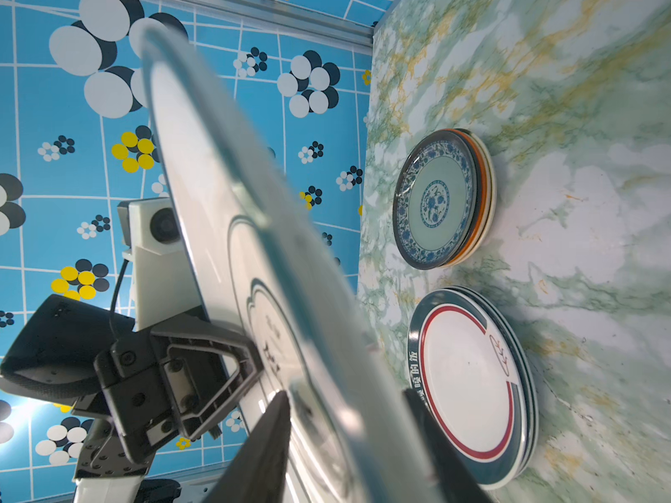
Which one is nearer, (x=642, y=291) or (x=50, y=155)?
(x=642, y=291)

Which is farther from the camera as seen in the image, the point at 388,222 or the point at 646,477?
the point at 388,222

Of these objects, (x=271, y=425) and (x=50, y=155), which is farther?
(x=50, y=155)

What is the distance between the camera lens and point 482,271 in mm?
293

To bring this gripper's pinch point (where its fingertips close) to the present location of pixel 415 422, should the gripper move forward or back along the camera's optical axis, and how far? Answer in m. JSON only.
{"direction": "back", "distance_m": 0.033}

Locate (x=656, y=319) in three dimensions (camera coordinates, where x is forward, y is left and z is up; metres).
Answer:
(0.170, -0.195, -0.039)

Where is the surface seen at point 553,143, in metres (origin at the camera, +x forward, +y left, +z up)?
(0.227, -0.178, 0.083)

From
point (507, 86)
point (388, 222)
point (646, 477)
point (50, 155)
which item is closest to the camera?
point (646, 477)

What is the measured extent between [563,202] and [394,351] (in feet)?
1.037

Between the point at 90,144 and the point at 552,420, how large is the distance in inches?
30.65

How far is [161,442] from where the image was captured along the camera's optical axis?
169mm

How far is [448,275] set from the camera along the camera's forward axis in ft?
1.115

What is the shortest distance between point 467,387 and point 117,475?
0.348 metres

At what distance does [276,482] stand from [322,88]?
27.32 inches

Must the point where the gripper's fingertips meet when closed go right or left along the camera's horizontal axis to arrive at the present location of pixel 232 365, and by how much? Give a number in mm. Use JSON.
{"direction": "left", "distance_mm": 58}

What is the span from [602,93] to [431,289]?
24.1 cm

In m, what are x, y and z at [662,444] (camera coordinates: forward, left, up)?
(0.168, -0.195, -0.108)

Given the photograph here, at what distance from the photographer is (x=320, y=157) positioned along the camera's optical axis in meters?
0.664

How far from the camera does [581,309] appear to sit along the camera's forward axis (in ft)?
0.684

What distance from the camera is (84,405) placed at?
0.747ft

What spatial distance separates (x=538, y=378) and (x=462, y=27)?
1.169 feet

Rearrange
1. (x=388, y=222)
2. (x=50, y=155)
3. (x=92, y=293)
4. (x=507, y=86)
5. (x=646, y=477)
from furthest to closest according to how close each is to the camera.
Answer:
(x=92, y=293) → (x=50, y=155) → (x=388, y=222) → (x=507, y=86) → (x=646, y=477)

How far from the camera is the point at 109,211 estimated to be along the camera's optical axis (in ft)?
1.849

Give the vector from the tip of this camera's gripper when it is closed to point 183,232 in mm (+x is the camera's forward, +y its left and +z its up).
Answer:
(38, 74, 58)

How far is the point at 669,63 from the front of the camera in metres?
0.165

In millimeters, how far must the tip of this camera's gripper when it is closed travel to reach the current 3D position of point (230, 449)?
805

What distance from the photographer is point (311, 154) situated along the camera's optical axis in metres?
0.658
